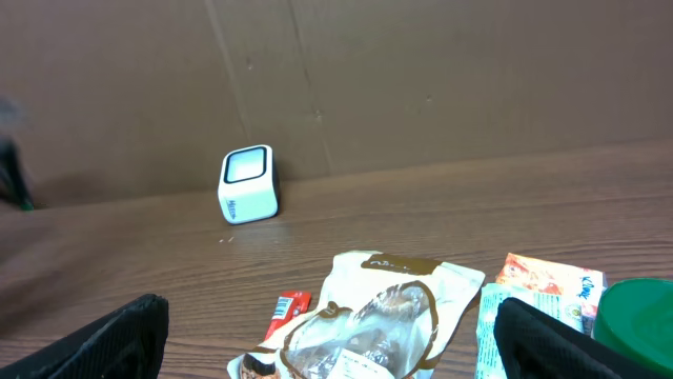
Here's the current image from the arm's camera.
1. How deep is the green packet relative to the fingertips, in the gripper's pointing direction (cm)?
13.6 cm
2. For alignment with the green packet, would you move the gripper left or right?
right
